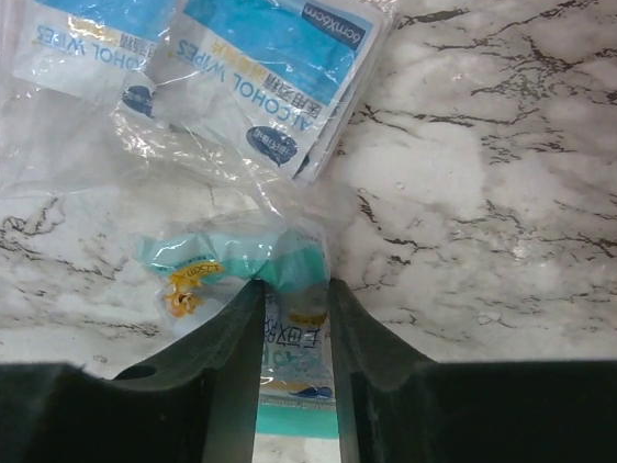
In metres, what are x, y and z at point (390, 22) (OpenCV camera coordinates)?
(0.021, -0.054, 0.111)

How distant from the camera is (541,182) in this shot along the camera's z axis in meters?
0.129

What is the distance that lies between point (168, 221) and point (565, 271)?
5.28 inches

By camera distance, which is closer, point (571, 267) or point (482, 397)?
point (482, 397)

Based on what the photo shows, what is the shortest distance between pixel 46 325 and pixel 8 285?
0.070 feet

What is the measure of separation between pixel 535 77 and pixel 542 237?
0.049 m

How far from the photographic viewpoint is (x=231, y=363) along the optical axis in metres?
0.082

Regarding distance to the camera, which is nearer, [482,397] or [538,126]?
[482,397]

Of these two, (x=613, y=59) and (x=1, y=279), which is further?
(x=1, y=279)

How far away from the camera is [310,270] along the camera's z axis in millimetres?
140

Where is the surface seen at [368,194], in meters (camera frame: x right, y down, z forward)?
(0.019, -0.012, 0.137)

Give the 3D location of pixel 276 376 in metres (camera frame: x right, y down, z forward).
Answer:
(-0.012, 0.054, 0.159)

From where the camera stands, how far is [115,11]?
4.64 inches

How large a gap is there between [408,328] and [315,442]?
69 millimetres

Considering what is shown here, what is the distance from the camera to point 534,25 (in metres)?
0.114

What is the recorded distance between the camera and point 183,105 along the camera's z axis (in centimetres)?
12.1

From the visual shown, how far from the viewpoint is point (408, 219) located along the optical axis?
0.139 meters

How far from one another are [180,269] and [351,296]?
0.060 metres

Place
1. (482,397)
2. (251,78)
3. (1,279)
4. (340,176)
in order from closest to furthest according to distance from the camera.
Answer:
(482,397), (251,78), (340,176), (1,279)

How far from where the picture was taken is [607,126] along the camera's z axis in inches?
4.74

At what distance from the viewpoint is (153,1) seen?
0.114 m

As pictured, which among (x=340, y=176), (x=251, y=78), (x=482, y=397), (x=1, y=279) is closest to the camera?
(x=482, y=397)

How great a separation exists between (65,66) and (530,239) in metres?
0.151
